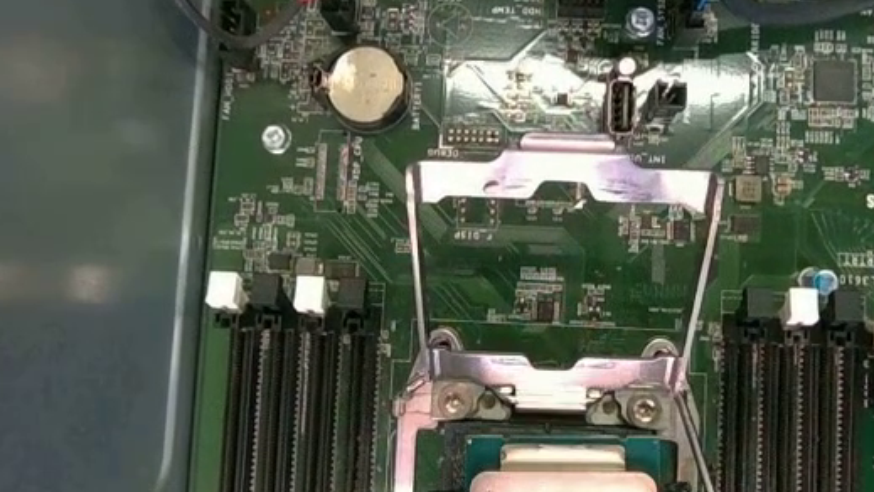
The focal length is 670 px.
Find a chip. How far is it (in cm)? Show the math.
Location: (834, 74)
Edge pixels: (812, 82), (856, 82)
Size in the image = 856 - 812 = 44 px
True size: about 1.2 cm
Depth = focal length * true size / size in the image = 670 * 1.2 / 44 = 18.3 cm
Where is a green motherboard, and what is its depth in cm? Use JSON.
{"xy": [849, 475], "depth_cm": 16.2}
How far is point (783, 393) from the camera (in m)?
0.165
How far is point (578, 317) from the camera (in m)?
0.171
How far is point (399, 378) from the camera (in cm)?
16.9
